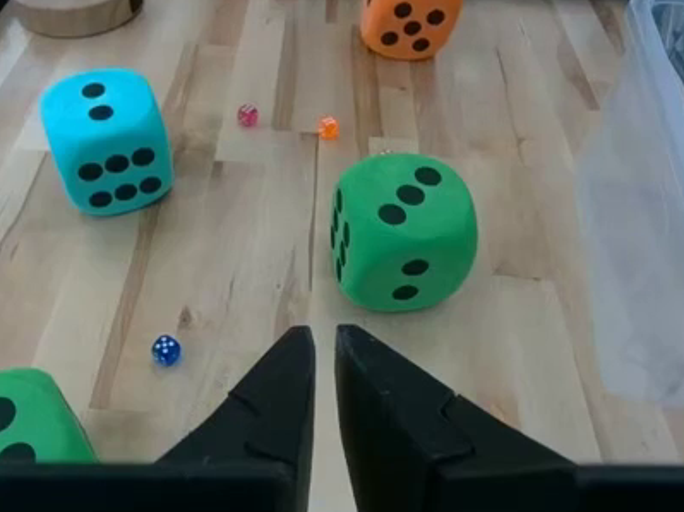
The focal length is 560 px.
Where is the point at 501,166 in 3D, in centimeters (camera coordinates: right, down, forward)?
(13.3, -7.6, 49.0)

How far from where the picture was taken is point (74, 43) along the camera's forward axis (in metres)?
0.54

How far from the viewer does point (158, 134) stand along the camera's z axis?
37.7cm

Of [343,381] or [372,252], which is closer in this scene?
[343,381]

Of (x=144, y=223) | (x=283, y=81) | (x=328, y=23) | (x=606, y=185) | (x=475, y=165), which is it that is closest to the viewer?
(x=144, y=223)

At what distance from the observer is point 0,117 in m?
0.46

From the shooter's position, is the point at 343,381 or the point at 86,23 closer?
the point at 343,381

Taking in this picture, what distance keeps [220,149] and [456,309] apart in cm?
23.4

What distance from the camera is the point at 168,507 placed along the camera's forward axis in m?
0.04

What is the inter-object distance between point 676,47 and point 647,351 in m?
0.22

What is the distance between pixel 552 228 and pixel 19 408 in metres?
0.39

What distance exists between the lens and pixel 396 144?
494 mm

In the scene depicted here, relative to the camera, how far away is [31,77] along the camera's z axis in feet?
1.64

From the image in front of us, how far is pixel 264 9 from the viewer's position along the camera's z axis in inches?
23.98

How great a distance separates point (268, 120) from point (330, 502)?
32.5 centimetres

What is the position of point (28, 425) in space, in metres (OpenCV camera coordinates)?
(-0.141, 0.076, 0.234)

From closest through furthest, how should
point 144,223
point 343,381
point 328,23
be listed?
1. point 343,381
2. point 144,223
3. point 328,23

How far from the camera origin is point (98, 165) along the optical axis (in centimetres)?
36.5

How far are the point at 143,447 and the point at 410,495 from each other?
286 millimetres

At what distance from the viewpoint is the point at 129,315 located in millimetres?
362

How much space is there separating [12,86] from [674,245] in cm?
54.4

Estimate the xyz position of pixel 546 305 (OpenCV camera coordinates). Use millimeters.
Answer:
(140, 34, 407)

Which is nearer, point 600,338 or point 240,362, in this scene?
point 240,362
